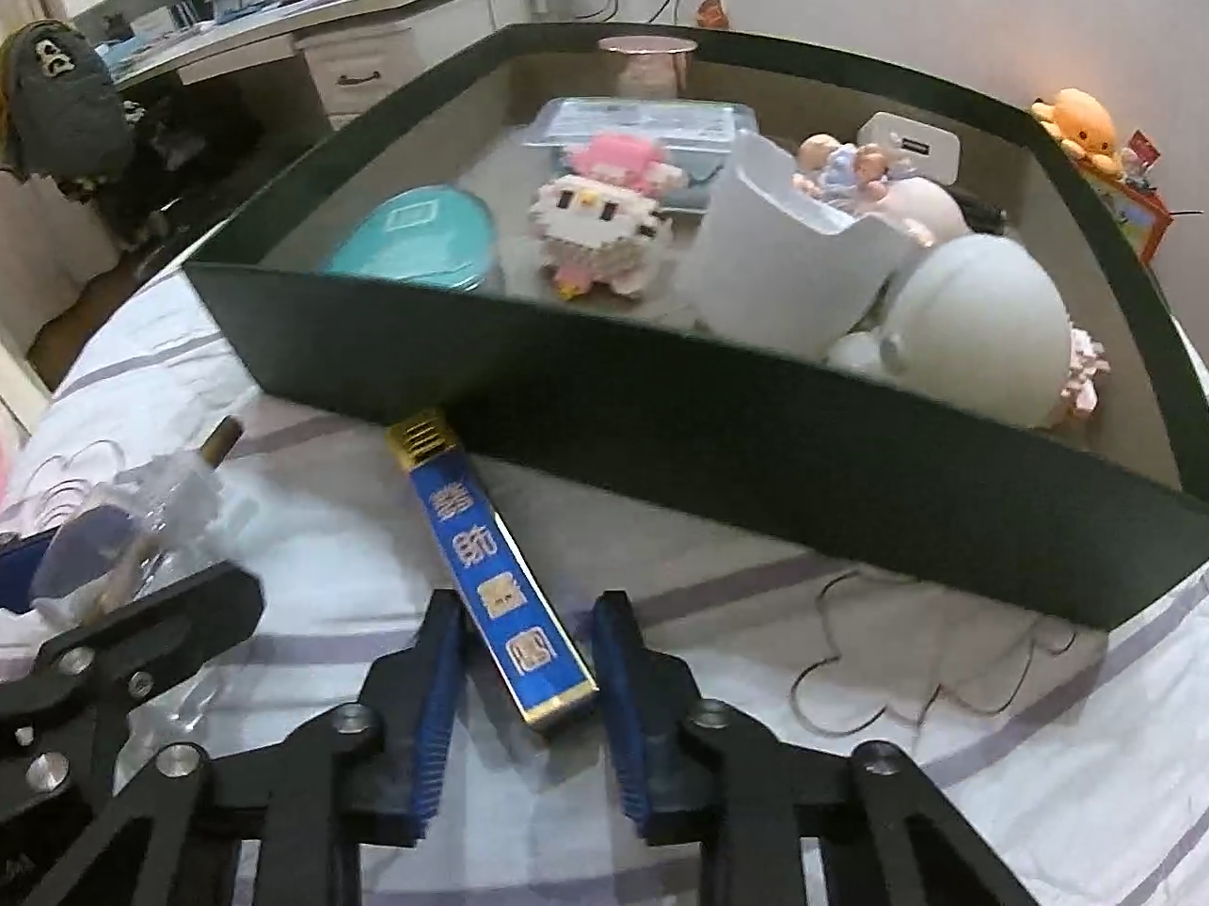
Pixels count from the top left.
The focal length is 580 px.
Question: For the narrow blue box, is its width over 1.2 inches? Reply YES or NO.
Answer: NO

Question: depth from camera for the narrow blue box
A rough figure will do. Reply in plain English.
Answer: The narrow blue box sits about 4 inches away.

